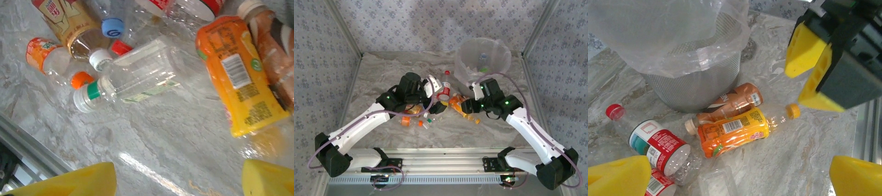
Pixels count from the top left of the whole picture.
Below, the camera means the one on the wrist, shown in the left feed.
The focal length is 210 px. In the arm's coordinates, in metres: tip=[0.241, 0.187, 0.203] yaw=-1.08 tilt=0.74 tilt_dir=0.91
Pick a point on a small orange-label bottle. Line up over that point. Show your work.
Small orange-label bottle: pixel (44, 54)
Spot straight below the gripper: (230, 148)
Offset right in the picture: about -0.264 m
Offset up in the picture: about 0.145 m
Picture right, in the arm's axes = (cos(yaw), sin(yaw)) = (cos(-1.08), sin(-1.08)) = (0.471, -0.882)
Picture up, in the arm's axes = (-sin(yaw), cos(yaw)) = (0.882, 0.471)
Move = offset right * picture right + offset up * picture up = -0.264 * (0.471, -0.882) + 0.145 * (0.882, 0.471) = (0.004, 0.301) m
New position = tip + move = (0.241, 0.187) + (0.004, 0.301) = (0.245, 0.488) m
Distance to move = sqrt(0.004^2 + 0.301^2) = 0.301 m
Lined up before moving (within 0.02 m)? 0.301 >= 0.02, so no
